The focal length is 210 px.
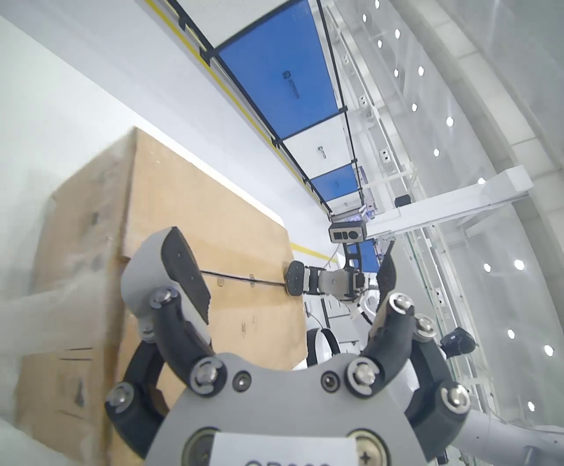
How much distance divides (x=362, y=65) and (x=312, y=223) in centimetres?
525.4

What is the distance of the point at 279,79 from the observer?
2124 millimetres

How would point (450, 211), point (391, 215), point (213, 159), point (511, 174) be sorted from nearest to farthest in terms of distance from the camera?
point (213, 159)
point (511, 174)
point (450, 211)
point (391, 215)

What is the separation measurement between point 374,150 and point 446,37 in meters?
2.734

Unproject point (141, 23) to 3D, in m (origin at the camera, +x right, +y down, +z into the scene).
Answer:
(-0.914, -1.308, 1.196)

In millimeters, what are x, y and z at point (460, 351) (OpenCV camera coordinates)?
(1303, 891, 1498)

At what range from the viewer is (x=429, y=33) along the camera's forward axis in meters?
4.307

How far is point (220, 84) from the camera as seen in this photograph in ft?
6.325

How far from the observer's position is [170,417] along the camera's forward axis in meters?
0.050

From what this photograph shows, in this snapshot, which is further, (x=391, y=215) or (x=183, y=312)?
(x=391, y=215)

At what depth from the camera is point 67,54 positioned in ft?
2.548

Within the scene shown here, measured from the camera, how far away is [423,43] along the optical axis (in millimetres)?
4546

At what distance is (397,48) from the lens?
205.72 inches

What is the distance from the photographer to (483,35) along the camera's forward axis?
347.0 cm

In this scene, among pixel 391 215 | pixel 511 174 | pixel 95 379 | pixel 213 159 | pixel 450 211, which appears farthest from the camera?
pixel 391 215

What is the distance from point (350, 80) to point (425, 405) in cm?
704.6

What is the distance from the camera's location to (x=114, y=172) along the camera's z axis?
16.3 centimetres

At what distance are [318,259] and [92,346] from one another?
3459mm

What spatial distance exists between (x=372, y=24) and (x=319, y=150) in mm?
5422

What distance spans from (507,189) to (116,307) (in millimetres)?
5404

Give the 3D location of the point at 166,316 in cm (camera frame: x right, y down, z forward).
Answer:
(-4.2, 2.9, 7.2)

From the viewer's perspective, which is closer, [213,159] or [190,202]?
[190,202]

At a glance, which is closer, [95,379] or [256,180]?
[95,379]
